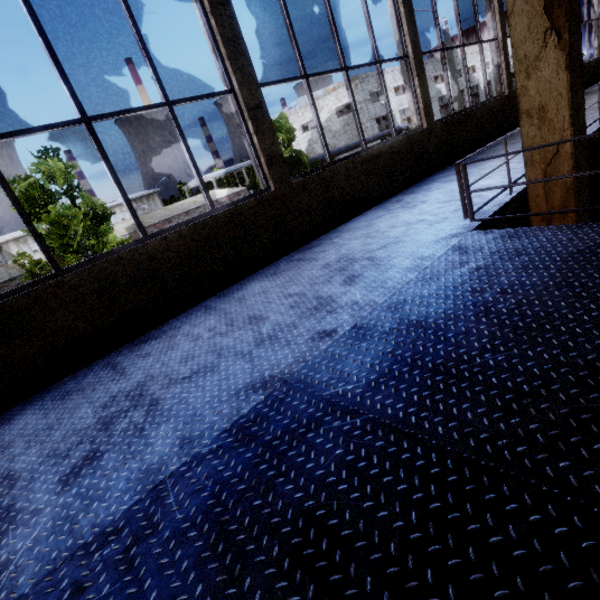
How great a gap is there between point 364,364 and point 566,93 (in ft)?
11.6

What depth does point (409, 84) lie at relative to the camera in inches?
276

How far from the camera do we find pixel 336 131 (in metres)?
42.4

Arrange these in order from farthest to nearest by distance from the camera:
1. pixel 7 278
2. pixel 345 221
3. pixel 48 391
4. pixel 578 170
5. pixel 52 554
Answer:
1. pixel 7 278
2. pixel 345 221
3. pixel 578 170
4. pixel 48 391
5. pixel 52 554

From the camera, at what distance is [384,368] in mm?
1993

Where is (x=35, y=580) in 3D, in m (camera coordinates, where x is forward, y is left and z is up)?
(1.51, 1.10, -1.16)

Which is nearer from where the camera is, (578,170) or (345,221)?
(578,170)

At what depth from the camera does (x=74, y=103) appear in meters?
3.59

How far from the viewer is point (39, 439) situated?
104 inches

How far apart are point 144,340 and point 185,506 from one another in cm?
261

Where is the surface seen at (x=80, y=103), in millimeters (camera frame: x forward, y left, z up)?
(3614, 2203, 1967)

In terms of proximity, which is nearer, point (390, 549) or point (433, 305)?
point (390, 549)

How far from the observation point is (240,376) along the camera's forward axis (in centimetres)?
247

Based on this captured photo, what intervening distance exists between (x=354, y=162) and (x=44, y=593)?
601cm

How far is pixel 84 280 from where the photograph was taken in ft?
12.1

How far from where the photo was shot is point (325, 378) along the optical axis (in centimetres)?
210

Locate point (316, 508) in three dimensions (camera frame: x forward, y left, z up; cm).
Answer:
(136, -6, -79)

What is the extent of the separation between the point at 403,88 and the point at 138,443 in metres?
77.5

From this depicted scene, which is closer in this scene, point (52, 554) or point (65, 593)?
point (65, 593)

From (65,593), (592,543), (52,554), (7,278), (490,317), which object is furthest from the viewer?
(7,278)

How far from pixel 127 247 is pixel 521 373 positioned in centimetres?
386

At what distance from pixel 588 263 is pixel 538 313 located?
0.67 metres

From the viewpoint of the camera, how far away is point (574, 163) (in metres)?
3.67
